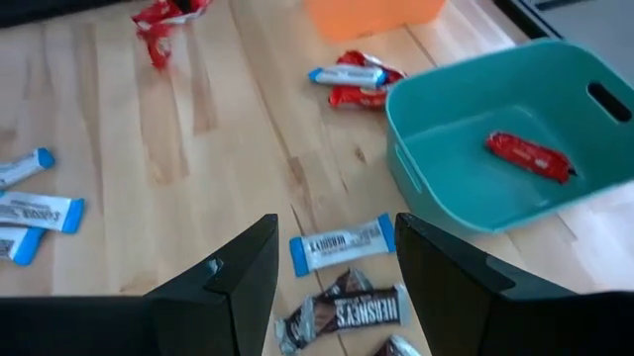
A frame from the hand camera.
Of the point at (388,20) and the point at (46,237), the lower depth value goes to the point at (46,237).
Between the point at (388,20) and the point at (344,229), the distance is 28 centimeters.
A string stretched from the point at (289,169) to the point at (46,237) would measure 24 centimeters.
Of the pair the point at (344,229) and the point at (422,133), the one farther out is the point at (422,133).
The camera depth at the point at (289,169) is 33 centimeters.
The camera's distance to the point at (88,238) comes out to 30 centimeters.
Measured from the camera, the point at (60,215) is 30 centimeters away.
